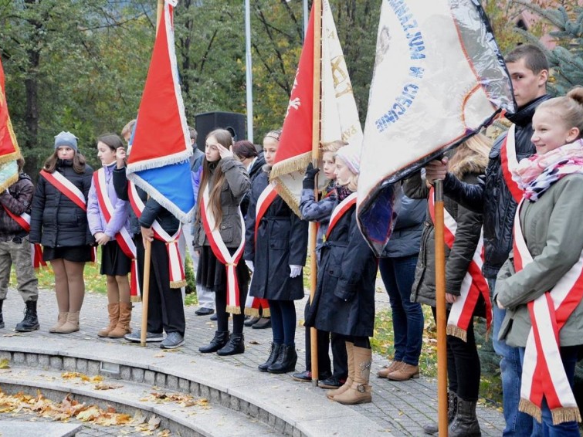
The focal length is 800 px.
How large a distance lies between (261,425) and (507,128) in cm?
282

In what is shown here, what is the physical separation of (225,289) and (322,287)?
2.12 metres

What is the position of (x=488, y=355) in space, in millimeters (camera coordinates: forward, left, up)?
(5540, -1355, -943)

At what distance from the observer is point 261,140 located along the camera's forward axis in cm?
3400

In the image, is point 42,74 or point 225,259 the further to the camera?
point 42,74

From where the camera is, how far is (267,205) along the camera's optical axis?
6.96m

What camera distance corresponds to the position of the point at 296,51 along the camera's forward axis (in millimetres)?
32375

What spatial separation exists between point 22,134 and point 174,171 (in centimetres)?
2094

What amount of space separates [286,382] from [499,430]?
1.94 m

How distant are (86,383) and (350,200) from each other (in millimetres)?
3276

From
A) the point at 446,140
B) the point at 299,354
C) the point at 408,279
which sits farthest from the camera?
the point at 299,354

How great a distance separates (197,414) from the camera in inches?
250

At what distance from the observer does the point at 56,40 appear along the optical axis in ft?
83.9

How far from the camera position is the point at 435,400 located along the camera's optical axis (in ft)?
20.2

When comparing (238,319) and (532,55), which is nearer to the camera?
(532,55)

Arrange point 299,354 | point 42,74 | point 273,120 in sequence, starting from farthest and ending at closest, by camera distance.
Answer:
point 273,120
point 42,74
point 299,354

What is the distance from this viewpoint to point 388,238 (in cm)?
550

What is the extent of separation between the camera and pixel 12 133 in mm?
9295

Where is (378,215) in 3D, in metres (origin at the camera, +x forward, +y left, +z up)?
(5.52, -0.60, 0.02)

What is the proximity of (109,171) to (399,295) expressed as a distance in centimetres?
357

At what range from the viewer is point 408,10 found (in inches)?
174

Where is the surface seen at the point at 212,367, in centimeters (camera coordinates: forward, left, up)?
(718, 70, -133)

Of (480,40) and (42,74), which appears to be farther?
(42,74)
